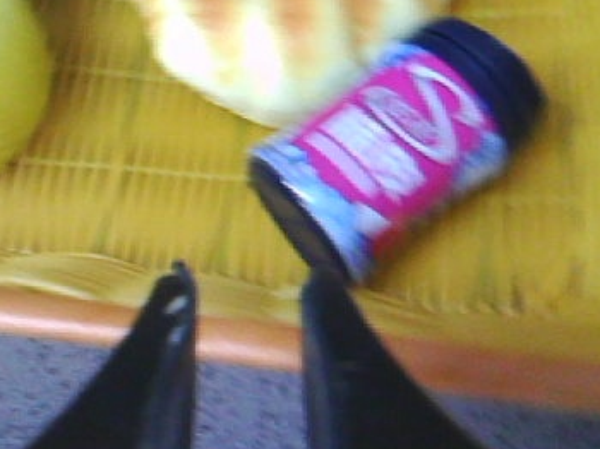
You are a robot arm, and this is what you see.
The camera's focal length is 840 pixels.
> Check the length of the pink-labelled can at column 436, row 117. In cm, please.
8.4 centimeters end to end.
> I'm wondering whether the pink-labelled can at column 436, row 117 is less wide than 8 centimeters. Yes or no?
Yes.
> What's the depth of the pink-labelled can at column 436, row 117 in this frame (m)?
It's about 0.238 meters away.
